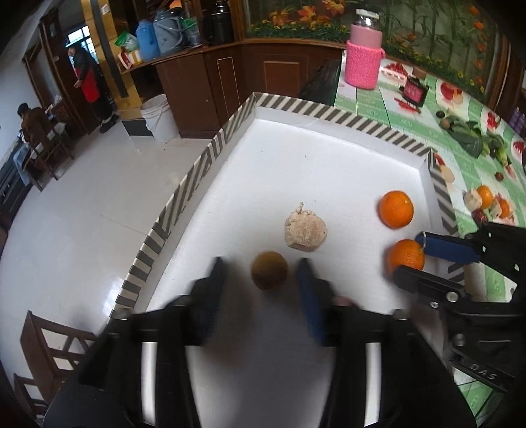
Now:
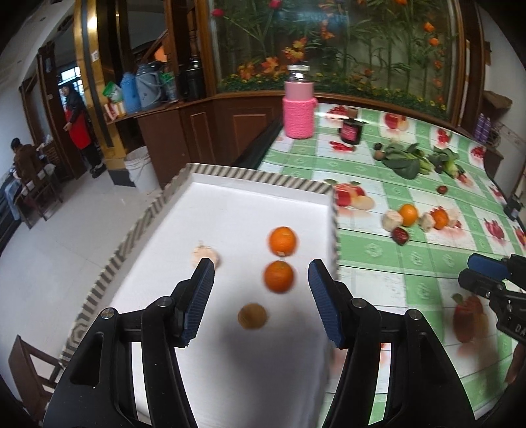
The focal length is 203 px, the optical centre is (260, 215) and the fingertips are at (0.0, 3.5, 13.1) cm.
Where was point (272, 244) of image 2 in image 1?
[388, 213]
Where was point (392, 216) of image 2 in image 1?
[476, 196]
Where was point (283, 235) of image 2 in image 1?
[405, 203]
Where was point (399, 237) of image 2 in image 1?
[482, 220]
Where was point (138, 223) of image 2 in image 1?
[190, 172]
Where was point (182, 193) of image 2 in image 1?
[244, 132]
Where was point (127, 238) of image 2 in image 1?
[174, 199]
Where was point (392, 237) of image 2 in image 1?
[474, 219]
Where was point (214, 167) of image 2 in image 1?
[292, 100]
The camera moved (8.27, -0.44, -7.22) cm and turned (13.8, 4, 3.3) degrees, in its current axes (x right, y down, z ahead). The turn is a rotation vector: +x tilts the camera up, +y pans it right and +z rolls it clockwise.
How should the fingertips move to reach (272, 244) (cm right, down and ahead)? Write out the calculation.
Same point in image 1: (388, 213)
Lens distortion: too large to triangulate
Depth ≈ 21.7 cm
Right of the camera = (x - centre x) * depth / focal length = (272 - 260) * 21.7 / 203 = 1.3 cm
Down from the camera = (y - centre y) * depth / focal length = (244 - 215) * 21.7 / 203 = 3.1 cm
Offset = (right, down, depth) - fingertips = (1.3, 3.1, 21.7) - (0.0, 3.5, 13.1) = (1.3, -0.4, 8.6) cm
Between the fingers? no
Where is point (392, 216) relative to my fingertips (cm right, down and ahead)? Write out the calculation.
Same point in image 1: (476, 196)
Lens distortion: too large to triangulate
Depth ≈ 24.1 cm
Right of the camera ≈ 18.5 cm
Down from the camera ≈ 0.2 cm
Offset = (right, down, depth) - fingertips = (18.5, 0.2, 24.1) - (0.0, 3.5, 13.1) = (18.5, -3.3, 11.0) cm
Between the fingers? no
